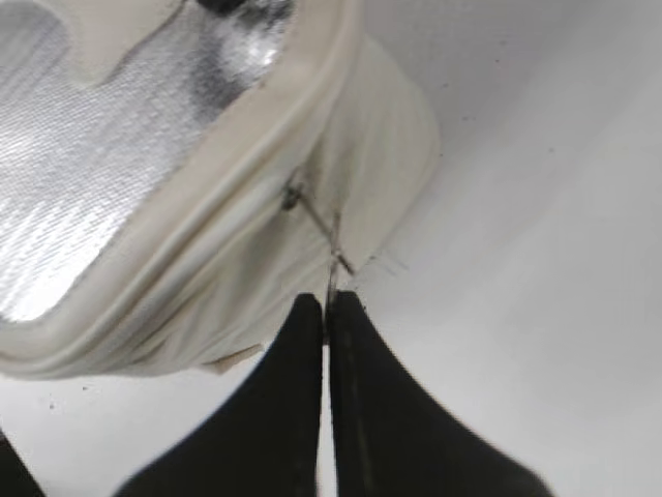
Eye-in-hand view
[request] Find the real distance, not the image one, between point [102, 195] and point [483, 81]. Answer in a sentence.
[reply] The 3D distance between point [102, 195] and point [483, 81] comes to 17.0 centimetres.
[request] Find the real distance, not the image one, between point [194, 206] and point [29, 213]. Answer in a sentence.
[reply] The 3D distance between point [194, 206] and point [29, 213] comes to 5.5 centimetres.
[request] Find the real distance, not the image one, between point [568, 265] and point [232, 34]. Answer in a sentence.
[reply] The 3D distance between point [568, 265] and point [232, 34] comes to 16.0 centimetres.
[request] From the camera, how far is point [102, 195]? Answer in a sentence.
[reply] From the viewpoint of this photo, point [102, 195] is 12.2 centimetres away.
